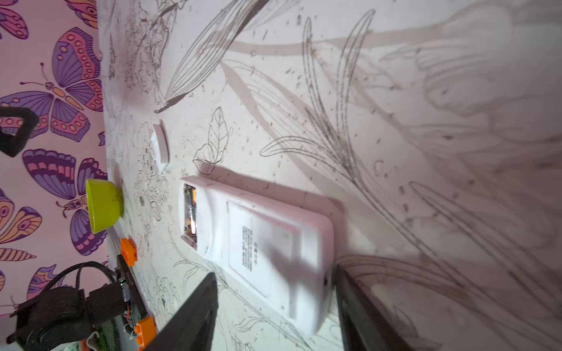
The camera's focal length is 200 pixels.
Q1. Based on this photo, what's the distance between the point at (56, 191) and the point at (381, 255)?
[a] 4.286m [b] 2.436m [c] 1.384m [d] 0.786m
A1. d

Q2. Tell me the distance between the camera and the point at (509, 305).
[a] 0.089m [b] 0.060m
A2. b

Q3. Please tell me the depth of the point at (341, 216) as seen from the camera.
[a] 0.063m [b] 0.142m [c] 0.094m
A3. c

Q4. Camera-to-point at (384, 173) range?
[a] 0.121m [b] 0.053m [c] 0.080m [d] 0.184m
A4. c

Q5. Distance between the point at (343, 126) and the point at (281, 225) please
[a] 0.032m [b] 0.054m
A5. b

Q6. Check: the point at (281, 225) nearer than 0.08m to camera?
[a] Yes [b] No
A6. b

Q7. How far is it from the point at (341, 216) over to the point at (384, 173)?
[a] 0.027m [b] 0.053m
A7. a

